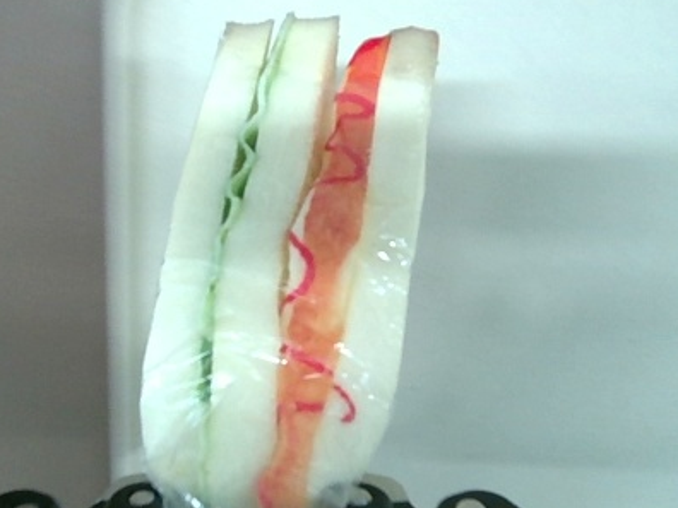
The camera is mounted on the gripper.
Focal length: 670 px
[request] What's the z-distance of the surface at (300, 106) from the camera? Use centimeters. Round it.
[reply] 12 cm
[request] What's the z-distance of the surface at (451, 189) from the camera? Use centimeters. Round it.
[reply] 23 cm
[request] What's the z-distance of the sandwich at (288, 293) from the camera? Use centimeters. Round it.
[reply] 11 cm
